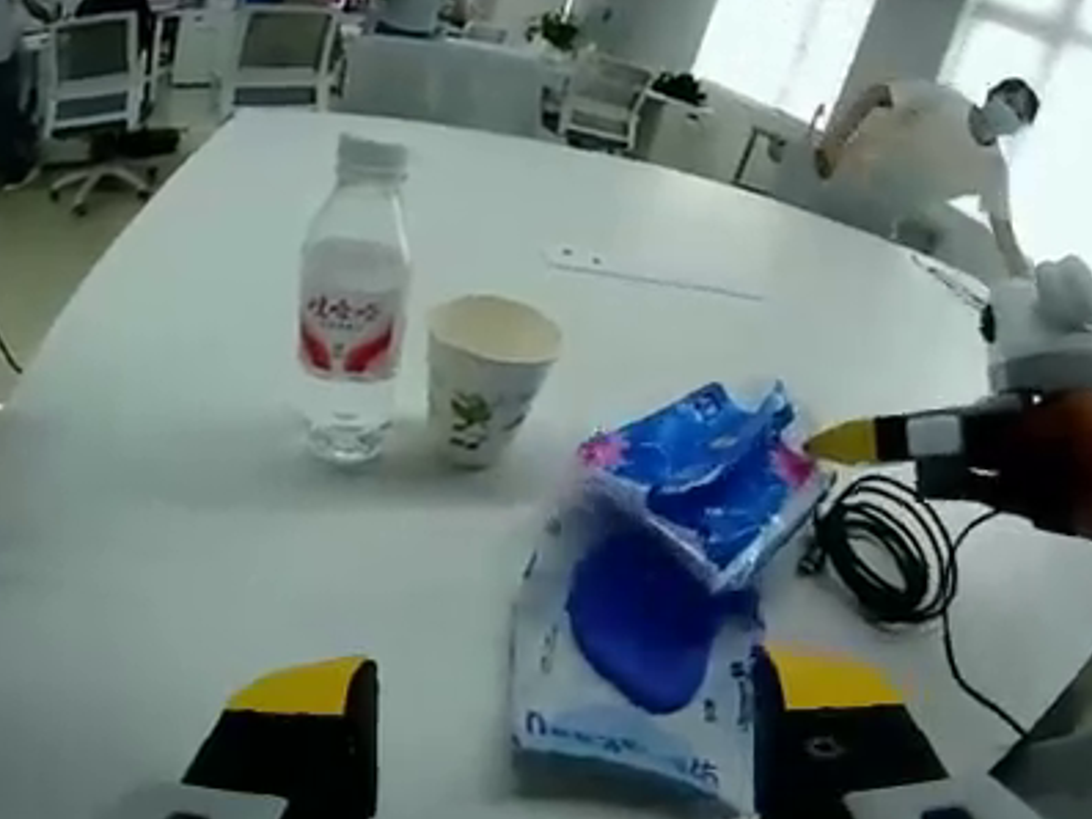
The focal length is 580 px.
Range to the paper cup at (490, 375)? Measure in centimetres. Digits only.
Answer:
28.8
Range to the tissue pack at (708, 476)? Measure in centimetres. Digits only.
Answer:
28.4
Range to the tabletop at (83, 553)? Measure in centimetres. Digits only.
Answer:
20.3
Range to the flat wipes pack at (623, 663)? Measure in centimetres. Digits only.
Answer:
24.2
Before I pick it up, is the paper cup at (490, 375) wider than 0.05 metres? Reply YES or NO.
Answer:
YES
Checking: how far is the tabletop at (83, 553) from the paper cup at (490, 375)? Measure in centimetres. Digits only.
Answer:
23.1
